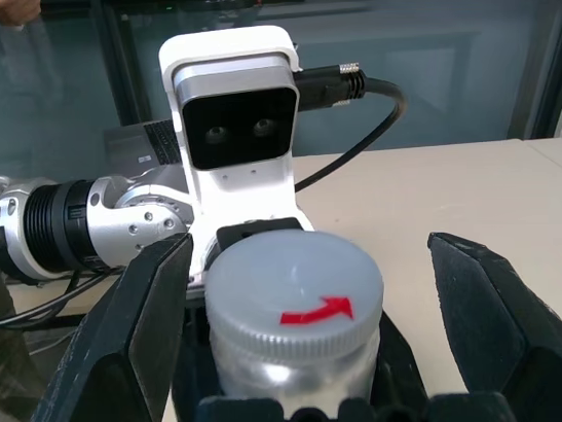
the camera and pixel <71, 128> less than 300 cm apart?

yes

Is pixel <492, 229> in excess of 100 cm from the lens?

no

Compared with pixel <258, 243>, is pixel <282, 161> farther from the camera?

yes

